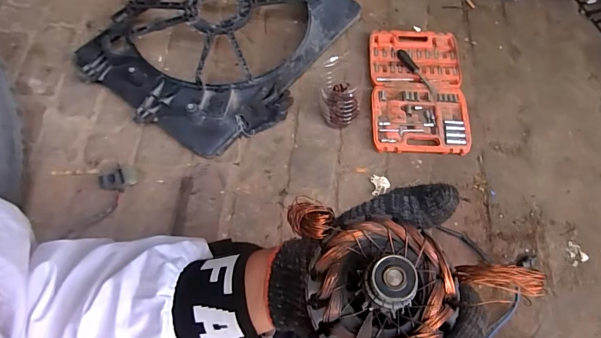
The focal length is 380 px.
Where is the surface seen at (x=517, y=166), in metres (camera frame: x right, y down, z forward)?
(0.549, -0.007, 0.893)

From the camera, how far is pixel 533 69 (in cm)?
102.0

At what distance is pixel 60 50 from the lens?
1129mm

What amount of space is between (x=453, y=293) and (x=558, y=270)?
0.788 metres

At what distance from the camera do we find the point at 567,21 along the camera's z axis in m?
1.079

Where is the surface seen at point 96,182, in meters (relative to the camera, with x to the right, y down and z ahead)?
(-0.474, 0.034, 0.963)

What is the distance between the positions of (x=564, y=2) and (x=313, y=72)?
0.830 m

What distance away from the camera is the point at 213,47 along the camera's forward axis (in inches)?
43.73

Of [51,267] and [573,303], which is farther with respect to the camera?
[573,303]

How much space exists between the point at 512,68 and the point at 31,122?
1.274 m

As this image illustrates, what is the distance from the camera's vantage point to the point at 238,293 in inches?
10.52

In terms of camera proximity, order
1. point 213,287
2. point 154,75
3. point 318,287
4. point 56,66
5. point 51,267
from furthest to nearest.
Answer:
1. point 56,66
2. point 154,75
3. point 51,267
4. point 213,287
5. point 318,287

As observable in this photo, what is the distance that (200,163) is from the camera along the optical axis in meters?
0.965

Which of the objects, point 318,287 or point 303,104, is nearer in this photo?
point 318,287

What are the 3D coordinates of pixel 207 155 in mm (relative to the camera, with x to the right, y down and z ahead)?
(-220, -30, 965)

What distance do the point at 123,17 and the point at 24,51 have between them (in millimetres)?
285

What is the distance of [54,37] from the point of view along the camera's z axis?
1164mm

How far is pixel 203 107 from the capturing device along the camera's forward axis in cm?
96.6

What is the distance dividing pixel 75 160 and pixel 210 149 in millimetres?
324

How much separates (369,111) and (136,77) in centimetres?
58.6

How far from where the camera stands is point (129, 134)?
102.4cm

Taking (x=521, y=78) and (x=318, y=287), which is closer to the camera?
(x=318, y=287)

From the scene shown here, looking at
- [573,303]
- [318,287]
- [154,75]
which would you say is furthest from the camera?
[154,75]
